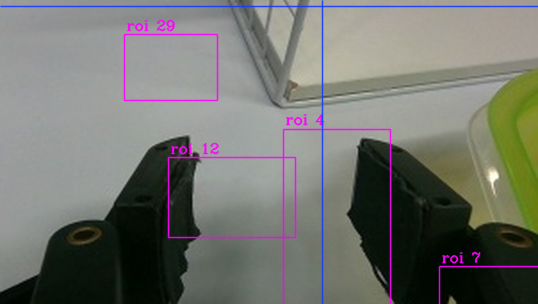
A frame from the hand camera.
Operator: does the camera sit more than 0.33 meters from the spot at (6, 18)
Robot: No
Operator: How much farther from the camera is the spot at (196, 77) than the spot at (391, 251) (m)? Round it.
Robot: About 0.10 meters
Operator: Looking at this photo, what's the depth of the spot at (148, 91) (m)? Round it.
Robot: About 0.18 meters
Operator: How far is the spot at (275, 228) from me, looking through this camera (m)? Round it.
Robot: About 0.15 meters
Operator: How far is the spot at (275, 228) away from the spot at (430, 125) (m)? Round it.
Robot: About 0.10 meters
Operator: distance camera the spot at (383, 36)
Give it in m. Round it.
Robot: About 0.21 meters
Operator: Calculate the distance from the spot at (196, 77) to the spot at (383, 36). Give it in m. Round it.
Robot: About 0.10 meters
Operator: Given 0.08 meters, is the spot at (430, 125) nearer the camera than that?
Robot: No
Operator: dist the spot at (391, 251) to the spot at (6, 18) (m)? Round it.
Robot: About 0.22 meters
